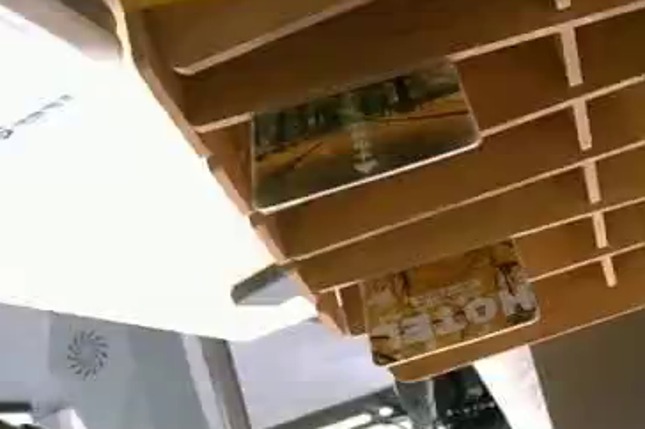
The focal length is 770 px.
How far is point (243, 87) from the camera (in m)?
0.20
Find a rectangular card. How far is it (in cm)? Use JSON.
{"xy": [371, 130], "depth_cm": 18.8}
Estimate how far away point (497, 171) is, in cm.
24.0
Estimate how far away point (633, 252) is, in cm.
29.9
